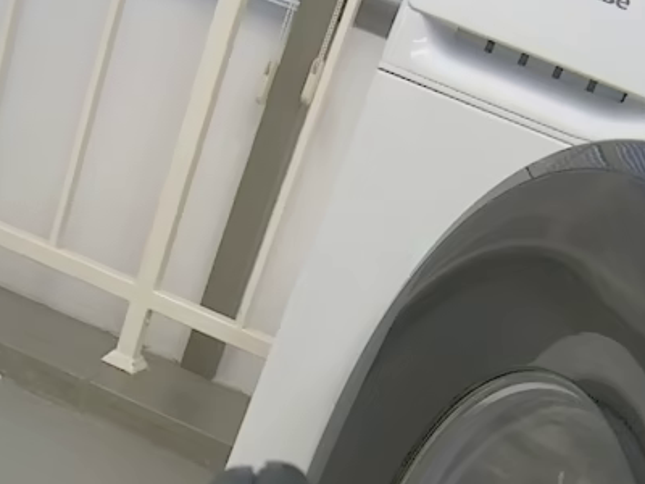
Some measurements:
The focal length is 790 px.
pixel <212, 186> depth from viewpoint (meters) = 1.32
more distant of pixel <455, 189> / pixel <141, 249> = pixel <141, 249>
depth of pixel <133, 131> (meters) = 1.29
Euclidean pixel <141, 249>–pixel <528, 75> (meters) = 0.94
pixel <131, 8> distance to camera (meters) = 1.27
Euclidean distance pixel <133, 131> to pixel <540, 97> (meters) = 0.93
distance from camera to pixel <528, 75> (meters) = 0.48
